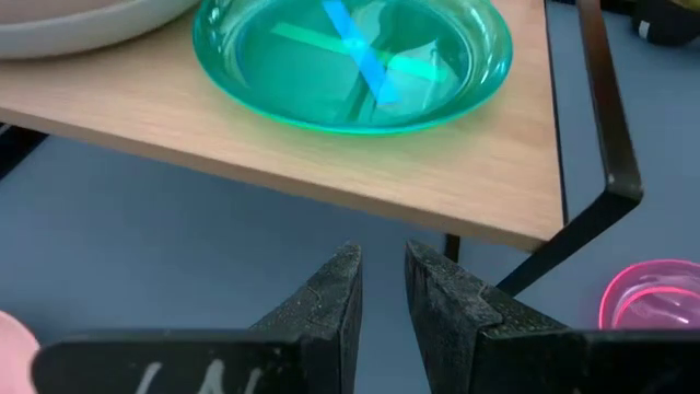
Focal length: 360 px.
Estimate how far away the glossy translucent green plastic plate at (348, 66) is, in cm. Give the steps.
Real span ~ 13.7 cm
Edges: (203, 67), (509, 67)
Span in pixels = 509 - 203 = 306 px
Depth = focal length * real span / span in pixels = 360 * 13.7 / 306 = 16.1 cm
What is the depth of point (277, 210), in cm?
29.7
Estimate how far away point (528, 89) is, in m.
0.175
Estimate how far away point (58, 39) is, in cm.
15.0
